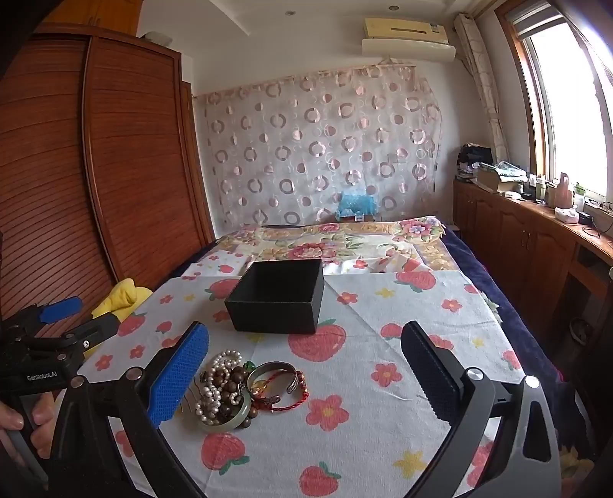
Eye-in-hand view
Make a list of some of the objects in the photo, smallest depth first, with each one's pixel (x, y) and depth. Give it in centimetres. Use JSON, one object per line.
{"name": "silver bangle", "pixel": [238, 418], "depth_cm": 18.9}
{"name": "white pearl necklace", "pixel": [207, 409], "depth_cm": 20.0}
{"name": "silver bangle", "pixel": [263, 368], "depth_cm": 26.5}
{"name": "black box", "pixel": [284, 297], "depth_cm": 41.4}
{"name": "yellow cloth", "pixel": [124, 298], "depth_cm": 57.5}
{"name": "cardboard box", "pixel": [491, 179], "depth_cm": 122.9}

